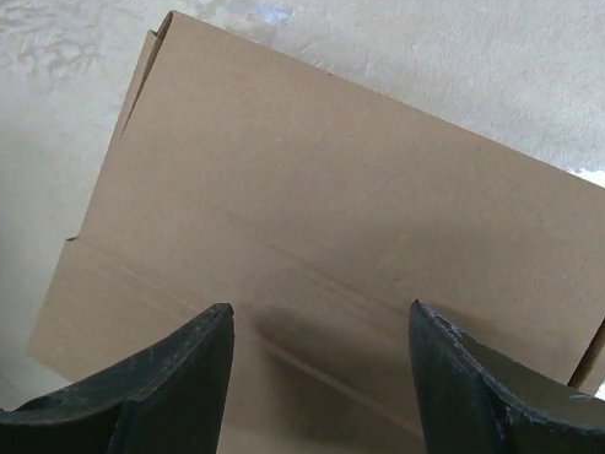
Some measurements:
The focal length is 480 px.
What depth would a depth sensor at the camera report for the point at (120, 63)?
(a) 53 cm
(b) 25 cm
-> (b)
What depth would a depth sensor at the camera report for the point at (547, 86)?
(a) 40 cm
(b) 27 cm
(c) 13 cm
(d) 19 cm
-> (d)
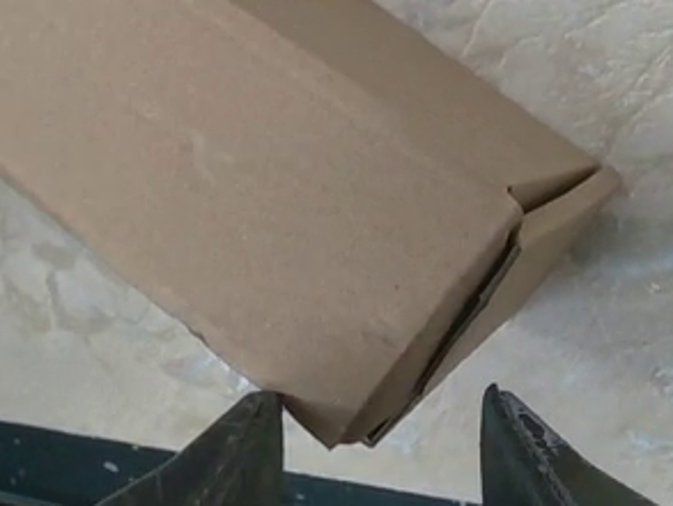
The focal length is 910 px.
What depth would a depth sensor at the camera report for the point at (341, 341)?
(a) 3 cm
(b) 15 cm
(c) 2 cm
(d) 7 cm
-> (b)
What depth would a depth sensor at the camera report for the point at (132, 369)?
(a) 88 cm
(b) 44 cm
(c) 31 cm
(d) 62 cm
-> (c)
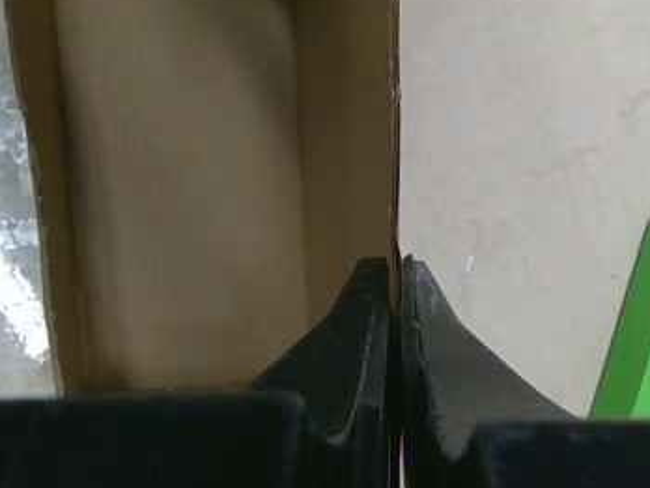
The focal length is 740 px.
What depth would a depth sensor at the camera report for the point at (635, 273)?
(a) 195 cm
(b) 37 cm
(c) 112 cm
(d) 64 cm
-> (b)
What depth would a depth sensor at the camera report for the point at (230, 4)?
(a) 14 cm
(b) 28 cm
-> (b)
